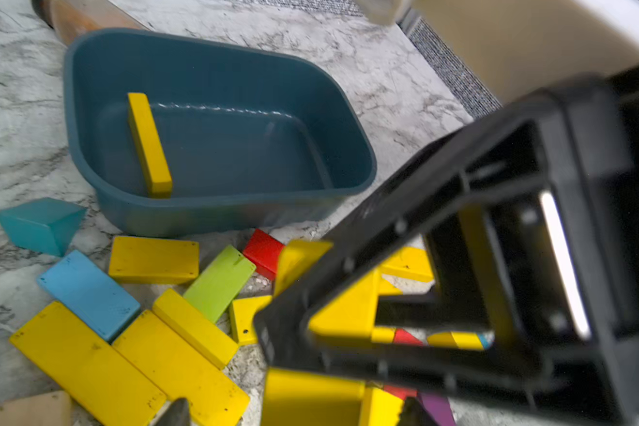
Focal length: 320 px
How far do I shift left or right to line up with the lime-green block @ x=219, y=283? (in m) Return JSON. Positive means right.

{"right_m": -0.052}

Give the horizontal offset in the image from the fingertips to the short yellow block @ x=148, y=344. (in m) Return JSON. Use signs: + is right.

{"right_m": -0.088}

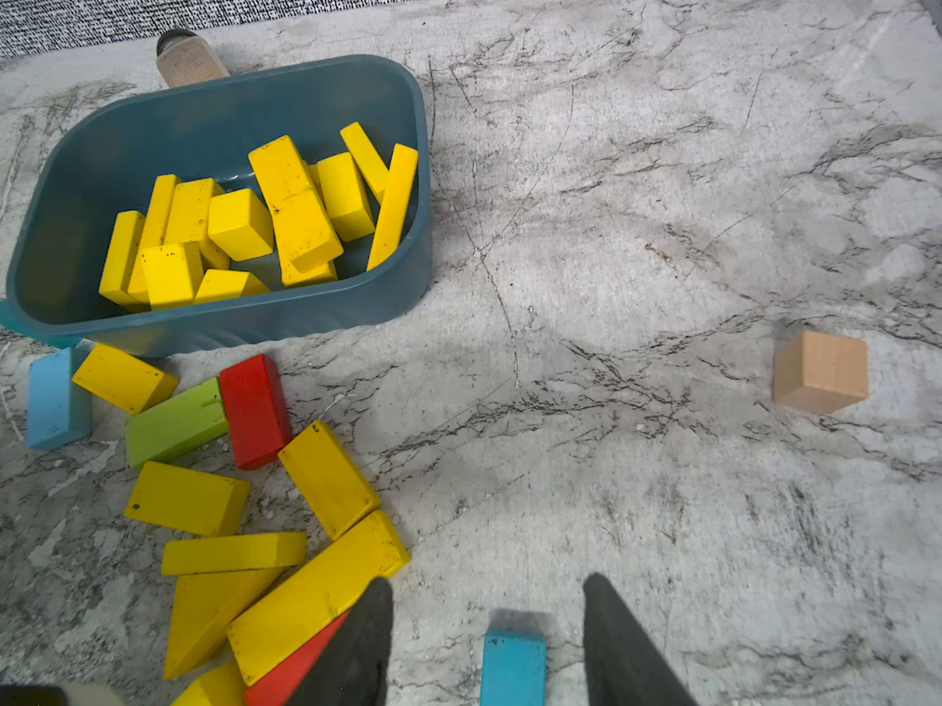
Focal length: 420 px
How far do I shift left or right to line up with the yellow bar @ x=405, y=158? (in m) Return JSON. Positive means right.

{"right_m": -0.051}

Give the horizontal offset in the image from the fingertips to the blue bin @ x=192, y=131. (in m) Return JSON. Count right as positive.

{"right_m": -0.217}

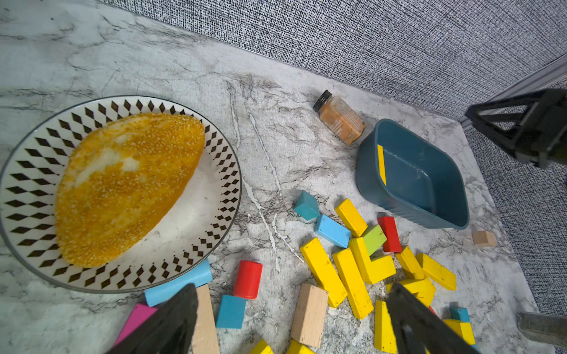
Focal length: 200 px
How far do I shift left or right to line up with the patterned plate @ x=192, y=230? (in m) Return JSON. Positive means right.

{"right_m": -0.116}

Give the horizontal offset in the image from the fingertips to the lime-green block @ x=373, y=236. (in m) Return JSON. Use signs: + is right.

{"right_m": 0.142}

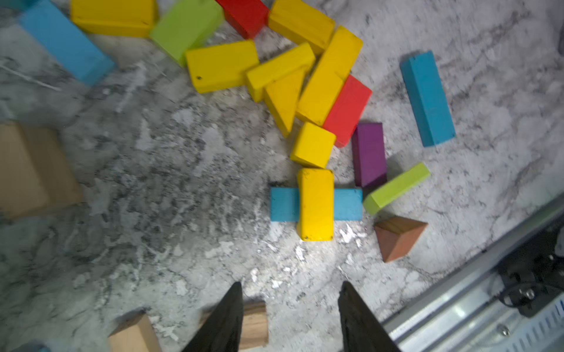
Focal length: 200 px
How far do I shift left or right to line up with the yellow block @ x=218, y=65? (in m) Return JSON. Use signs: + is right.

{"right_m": -0.060}

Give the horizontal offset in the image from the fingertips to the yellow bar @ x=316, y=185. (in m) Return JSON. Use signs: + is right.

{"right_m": 0.024}

